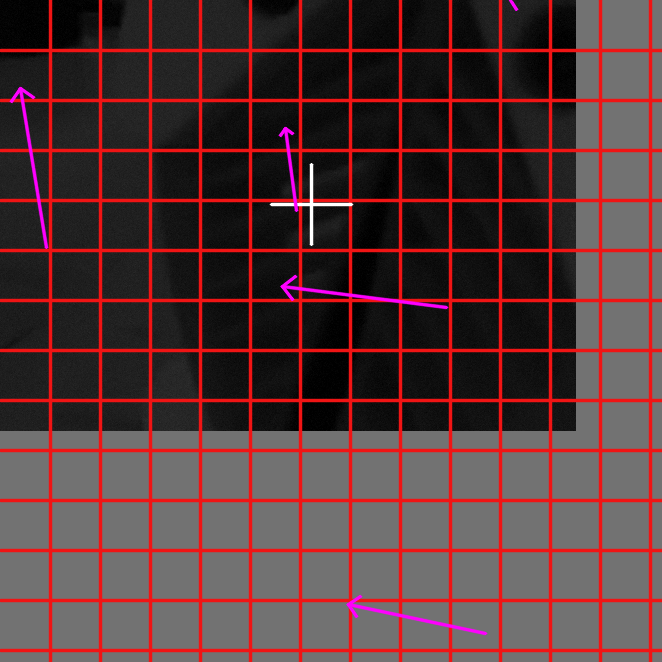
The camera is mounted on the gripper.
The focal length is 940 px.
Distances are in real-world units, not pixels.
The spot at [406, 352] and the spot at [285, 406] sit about 2.7 centimetres from each other.
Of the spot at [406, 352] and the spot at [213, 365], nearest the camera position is the spot at [406, 352].
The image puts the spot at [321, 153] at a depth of 14.3 centimetres.
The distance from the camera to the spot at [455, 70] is 12.3 centimetres.
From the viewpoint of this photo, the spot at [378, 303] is 13.5 centimetres away.
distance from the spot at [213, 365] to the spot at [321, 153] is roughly 4.0 centimetres
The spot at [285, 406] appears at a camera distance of 15.1 centimetres.
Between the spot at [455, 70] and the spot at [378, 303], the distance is 3.5 centimetres.
